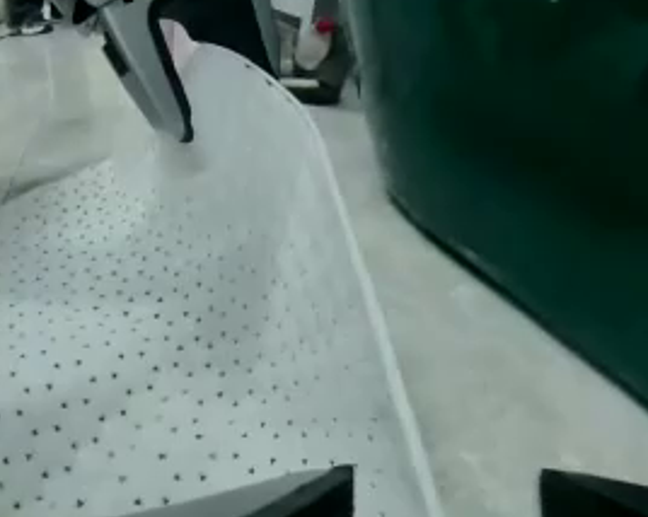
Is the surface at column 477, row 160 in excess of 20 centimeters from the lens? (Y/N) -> Y
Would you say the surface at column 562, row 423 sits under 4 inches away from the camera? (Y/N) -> N
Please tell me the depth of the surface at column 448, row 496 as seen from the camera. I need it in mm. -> The camera sees the surface at column 448, row 496 at a depth of 190 millimeters.
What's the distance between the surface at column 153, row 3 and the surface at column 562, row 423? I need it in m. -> In the real scene, the surface at column 153, row 3 and the surface at column 562, row 423 are separated by 0.412 meters, point to point.
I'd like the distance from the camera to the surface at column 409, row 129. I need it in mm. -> The surface at column 409, row 129 lies at roughly 386 millimeters from the camera.
